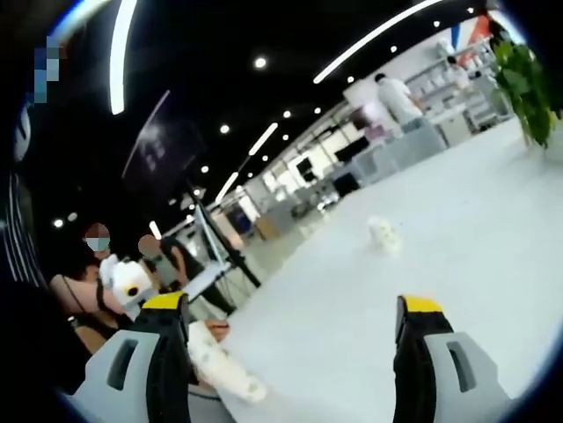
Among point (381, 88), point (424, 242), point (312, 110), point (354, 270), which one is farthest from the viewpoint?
point (312, 110)

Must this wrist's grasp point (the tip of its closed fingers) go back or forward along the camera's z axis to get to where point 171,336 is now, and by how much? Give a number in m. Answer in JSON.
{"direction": "back", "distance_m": 0.072}

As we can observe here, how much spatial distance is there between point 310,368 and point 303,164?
16.050 ft

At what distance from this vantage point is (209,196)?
5043 millimetres

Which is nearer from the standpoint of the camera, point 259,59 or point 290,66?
point 259,59

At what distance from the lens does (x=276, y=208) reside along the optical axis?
208.89 inches

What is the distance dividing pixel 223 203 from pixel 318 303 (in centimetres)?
503.5

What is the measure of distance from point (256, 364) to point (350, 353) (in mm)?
200

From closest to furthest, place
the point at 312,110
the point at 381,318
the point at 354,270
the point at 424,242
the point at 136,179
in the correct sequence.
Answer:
the point at 381,318, the point at 424,242, the point at 354,270, the point at 136,179, the point at 312,110

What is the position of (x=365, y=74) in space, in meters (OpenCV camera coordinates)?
(1.977, -3.734, 3.646)

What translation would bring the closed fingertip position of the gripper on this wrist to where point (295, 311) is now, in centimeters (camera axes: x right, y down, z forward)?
(-0.2, 17.9, 28.3)

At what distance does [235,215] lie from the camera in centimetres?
507.6

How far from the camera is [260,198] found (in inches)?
201.64

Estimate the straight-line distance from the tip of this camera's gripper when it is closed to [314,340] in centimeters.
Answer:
23.5

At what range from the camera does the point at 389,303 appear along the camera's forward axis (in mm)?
259

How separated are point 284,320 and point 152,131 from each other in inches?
33.20

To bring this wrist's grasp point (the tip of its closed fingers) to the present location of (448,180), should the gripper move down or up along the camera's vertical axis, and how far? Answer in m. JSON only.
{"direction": "up", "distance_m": 0.171}

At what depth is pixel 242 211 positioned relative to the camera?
5.100 m

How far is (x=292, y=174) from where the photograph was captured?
16.840ft

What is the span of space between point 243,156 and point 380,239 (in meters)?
5.137

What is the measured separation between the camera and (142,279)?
0.702 ft

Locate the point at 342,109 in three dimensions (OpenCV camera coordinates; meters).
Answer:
(1.526, -3.119, 4.782)

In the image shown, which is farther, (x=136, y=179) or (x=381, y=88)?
(x=381, y=88)

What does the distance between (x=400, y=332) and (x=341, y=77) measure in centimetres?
506.0

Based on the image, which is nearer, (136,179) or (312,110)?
(136,179)

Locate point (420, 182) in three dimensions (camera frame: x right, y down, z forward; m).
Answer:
(0.513, -0.126, 0.604)

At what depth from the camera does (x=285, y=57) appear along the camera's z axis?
7.594 ft
